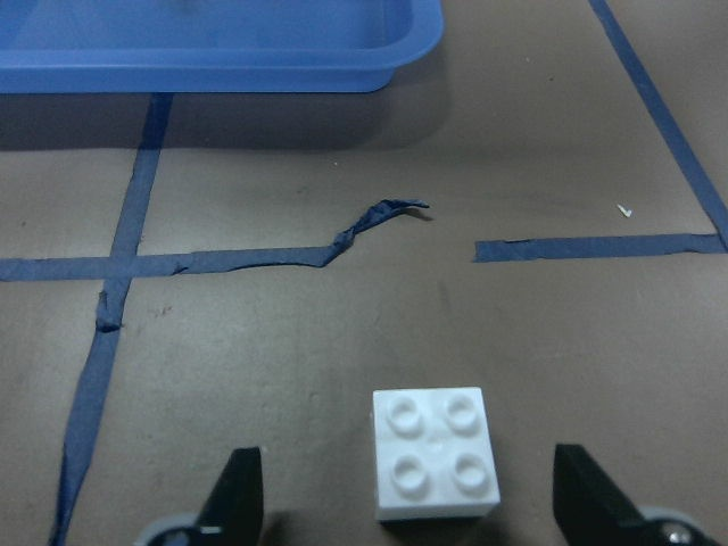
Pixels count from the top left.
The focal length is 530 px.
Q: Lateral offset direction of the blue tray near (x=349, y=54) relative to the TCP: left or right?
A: For the blue tray near (x=349, y=54), it's left.
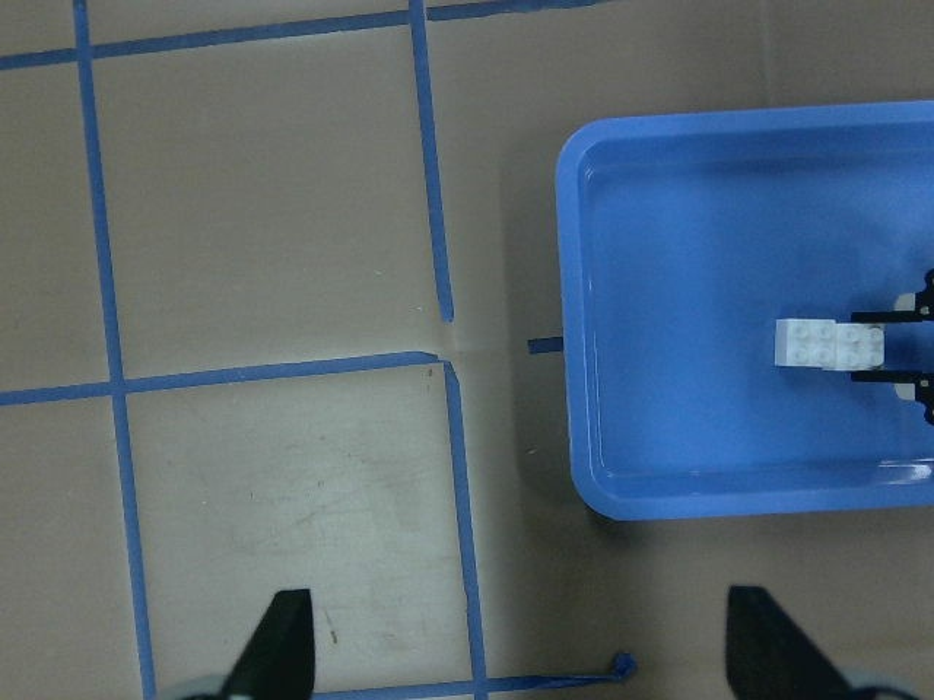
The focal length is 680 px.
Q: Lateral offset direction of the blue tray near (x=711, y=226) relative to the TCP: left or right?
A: For the blue tray near (x=711, y=226), it's right.
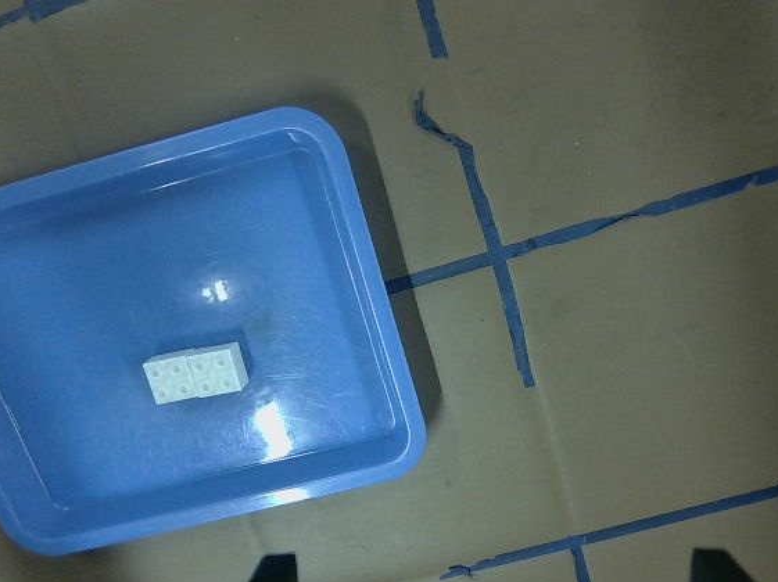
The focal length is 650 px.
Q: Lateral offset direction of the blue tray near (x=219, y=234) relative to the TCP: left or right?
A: For the blue tray near (x=219, y=234), it's left.
